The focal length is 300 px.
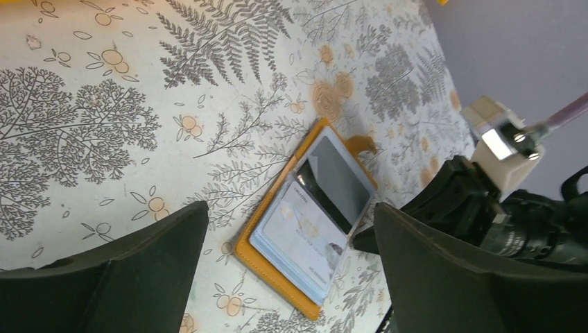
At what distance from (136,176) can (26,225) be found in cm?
5.6

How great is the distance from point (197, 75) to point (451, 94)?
49.7 cm

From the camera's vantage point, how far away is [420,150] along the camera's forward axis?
436mm

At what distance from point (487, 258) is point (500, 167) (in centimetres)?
18.3

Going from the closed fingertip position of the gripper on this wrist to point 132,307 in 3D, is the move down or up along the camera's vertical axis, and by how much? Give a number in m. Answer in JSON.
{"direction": "down", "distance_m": 0.019}

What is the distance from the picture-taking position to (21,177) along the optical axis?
14.8 cm

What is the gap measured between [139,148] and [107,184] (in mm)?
29

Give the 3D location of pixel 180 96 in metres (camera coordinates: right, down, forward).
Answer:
(-0.081, -0.052, 0.209)

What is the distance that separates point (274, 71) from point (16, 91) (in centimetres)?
18.0

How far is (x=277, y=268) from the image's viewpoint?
231 mm

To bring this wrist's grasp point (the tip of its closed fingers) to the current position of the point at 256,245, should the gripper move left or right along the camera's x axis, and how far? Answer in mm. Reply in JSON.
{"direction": "left", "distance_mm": 27}

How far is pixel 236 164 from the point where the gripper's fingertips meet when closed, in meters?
0.10

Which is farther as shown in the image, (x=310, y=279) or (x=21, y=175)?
(x=310, y=279)

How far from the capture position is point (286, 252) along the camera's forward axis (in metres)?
0.24

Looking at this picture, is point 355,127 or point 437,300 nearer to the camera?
point 437,300

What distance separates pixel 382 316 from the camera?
0.32 m

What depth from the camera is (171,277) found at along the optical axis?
0.11 meters

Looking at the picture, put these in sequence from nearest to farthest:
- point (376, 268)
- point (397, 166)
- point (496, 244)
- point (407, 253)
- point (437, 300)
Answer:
point (437, 300) < point (407, 253) < point (496, 244) < point (376, 268) < point (397, 166)

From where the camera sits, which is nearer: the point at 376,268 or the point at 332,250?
the point at 332,250

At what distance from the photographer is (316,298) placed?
0.25m

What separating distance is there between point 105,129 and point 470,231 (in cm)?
28.2

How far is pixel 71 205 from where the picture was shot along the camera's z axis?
0.16 meters

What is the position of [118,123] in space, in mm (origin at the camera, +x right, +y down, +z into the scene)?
(-108, -28, 181)

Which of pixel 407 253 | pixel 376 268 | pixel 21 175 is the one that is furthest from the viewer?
pixel 376 268

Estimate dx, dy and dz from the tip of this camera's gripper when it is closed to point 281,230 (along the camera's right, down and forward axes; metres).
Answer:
(-0.009, 0.029, 0.086)

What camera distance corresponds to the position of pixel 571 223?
235 mm

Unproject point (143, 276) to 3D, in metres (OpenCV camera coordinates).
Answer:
(-0.045, 0.031, 0.087)
